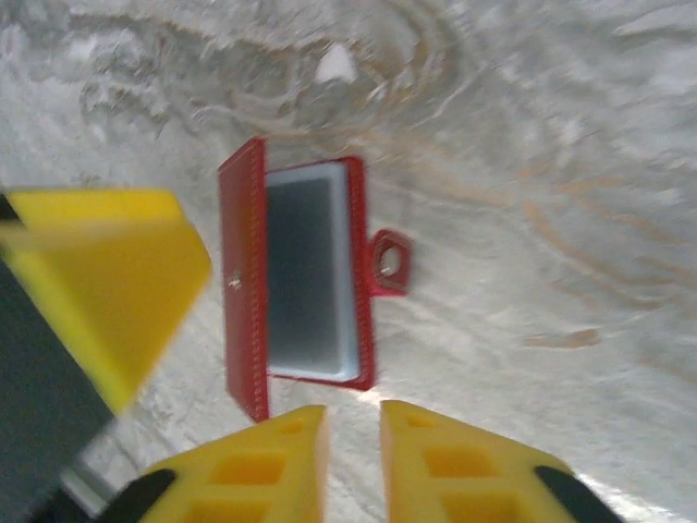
### Looking at this photo, what's the depth of the surface at [504, 146]?
0.155 meters.

### What is the distance between the surface at [378, 123] and the surface at [260, 172], measured point to point?
0.061 meters.

### Which one is farther, camera-wise: the surface at [196, 107] or the surface at [529, 328]?
The surface at [196, 107].

### Is the surface at [378, 123] nearer to the camera than the surface at [196, 317], or the other way round?
The surface at [378, 123].

### How far away does the surface at [261, 147] sit from the point where this was shot?
0.152 meters.

### Give me the range from the camera to the surface at [260, 172].
0.150 meters.

### need distance the surface at [196, 107] to the surface at [261, 147]
0.118 meters.

